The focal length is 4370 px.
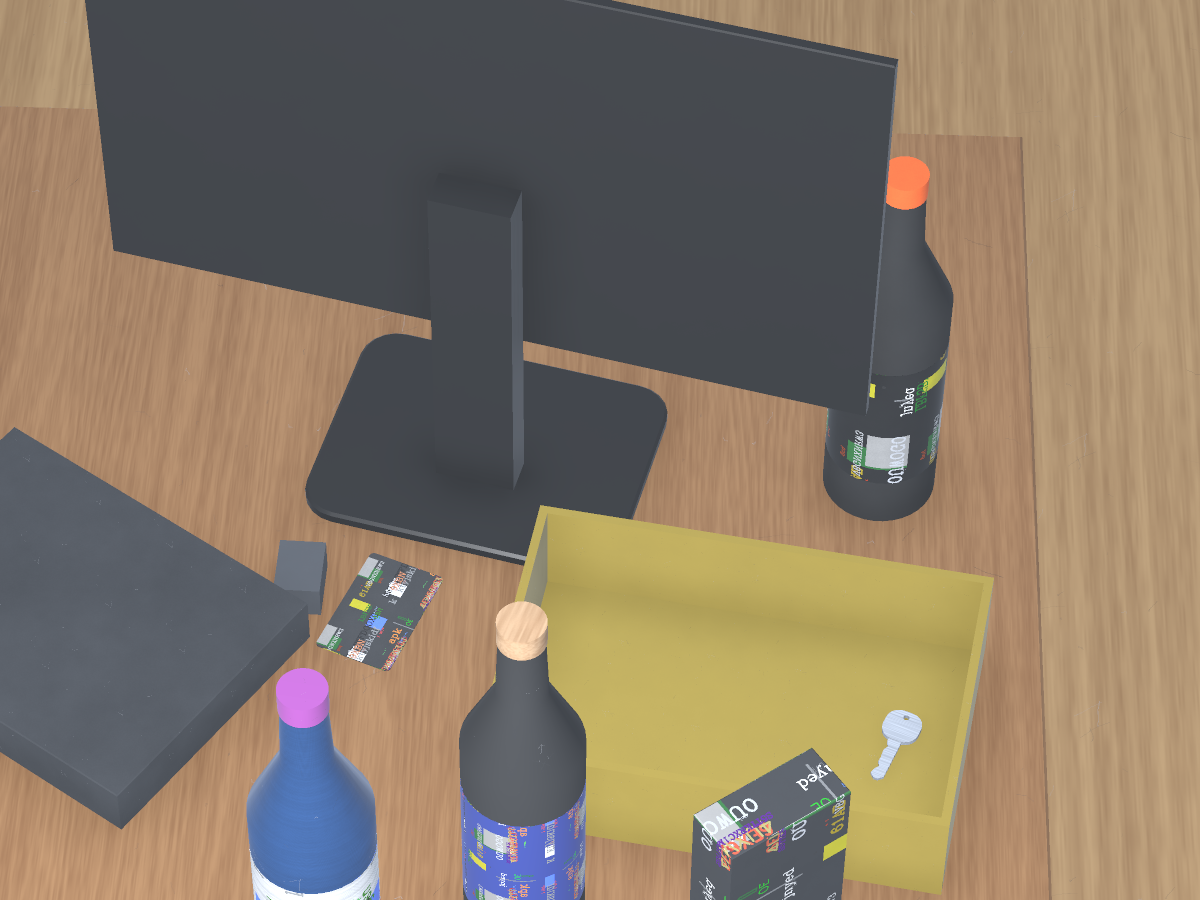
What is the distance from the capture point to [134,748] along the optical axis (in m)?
2.784

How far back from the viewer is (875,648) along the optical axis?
2883 millimetres

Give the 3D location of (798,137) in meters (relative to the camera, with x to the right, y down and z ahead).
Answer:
(0.121, -0.190, 2.662)

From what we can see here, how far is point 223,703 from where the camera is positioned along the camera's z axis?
9.271 ft

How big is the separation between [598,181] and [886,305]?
20.9 centimetres

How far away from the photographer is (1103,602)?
392.0cm

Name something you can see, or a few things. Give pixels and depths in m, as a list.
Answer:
- bottle [311,807]: 2.535 m

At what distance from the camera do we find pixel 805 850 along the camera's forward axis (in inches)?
103.35

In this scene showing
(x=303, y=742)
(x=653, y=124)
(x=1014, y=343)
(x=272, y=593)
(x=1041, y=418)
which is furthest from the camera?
(x=1041, y=418)

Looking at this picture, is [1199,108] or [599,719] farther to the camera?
[1199,108]

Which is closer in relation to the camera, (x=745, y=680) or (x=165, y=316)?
(x=745, y=680)

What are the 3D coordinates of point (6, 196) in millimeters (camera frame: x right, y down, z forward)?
(-426, -182, 3142)

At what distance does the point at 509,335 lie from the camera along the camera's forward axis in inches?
111.70

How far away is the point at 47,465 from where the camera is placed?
2933 mm

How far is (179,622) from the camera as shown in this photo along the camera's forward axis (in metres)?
2.849

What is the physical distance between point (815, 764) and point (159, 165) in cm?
60.4

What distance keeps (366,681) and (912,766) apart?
1.185ft

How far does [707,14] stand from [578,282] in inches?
63.56
